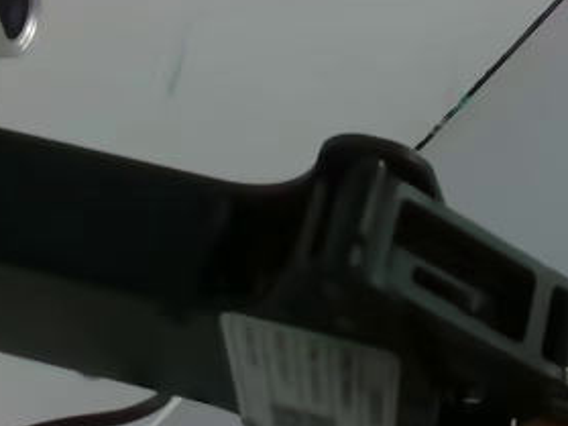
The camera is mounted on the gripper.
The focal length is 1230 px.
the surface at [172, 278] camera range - 8.3 in
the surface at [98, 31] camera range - 28.0 in
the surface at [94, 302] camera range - 8.6 in
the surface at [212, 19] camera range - 28.4 in
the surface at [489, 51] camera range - 29.1 in
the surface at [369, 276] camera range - 7.4 in
